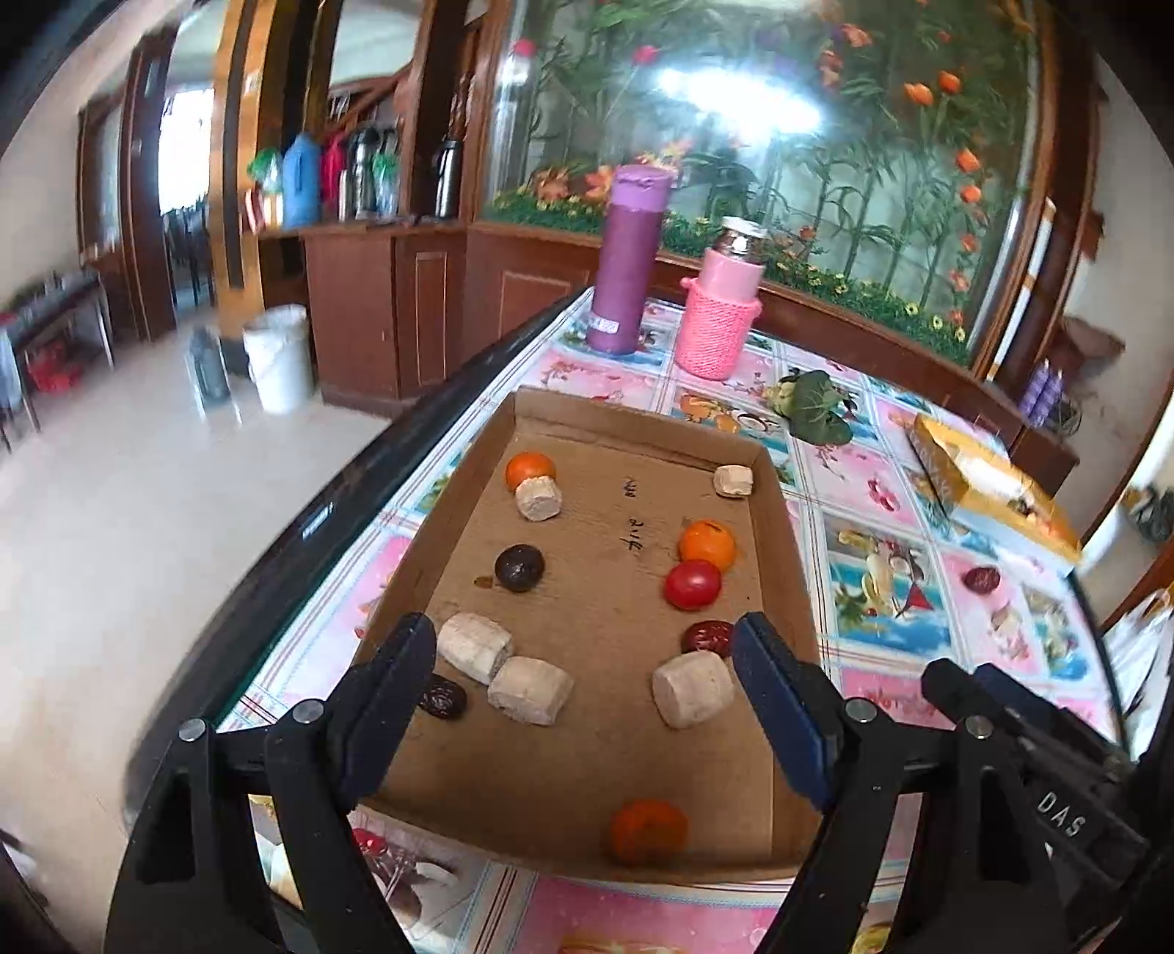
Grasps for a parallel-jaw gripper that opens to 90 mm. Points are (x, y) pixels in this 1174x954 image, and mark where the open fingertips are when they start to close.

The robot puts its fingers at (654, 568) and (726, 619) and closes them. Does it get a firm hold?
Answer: Yes

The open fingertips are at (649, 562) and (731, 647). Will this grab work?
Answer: No

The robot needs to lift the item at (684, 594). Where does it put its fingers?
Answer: [[632, 596], [734, 596]]

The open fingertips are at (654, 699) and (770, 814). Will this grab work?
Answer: No

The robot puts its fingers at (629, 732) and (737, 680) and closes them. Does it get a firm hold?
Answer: Yes

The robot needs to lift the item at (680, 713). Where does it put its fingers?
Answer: [[624, 645], [738, 760]]

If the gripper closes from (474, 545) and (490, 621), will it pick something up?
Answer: No

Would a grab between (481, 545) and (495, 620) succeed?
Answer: No

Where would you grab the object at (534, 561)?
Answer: [[462, 575], [574, 576]]

